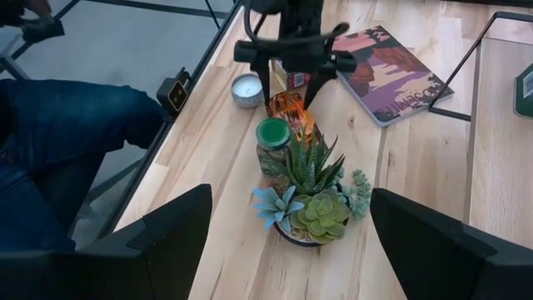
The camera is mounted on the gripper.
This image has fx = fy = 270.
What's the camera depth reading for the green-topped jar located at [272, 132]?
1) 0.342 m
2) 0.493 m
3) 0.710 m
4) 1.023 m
1)
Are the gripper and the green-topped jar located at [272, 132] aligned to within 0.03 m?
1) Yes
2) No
2)
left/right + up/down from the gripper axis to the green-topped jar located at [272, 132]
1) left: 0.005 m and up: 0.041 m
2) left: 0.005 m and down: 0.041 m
2)
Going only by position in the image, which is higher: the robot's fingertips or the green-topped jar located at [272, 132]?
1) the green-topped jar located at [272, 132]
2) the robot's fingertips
1)
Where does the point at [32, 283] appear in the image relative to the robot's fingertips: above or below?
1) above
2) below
2)
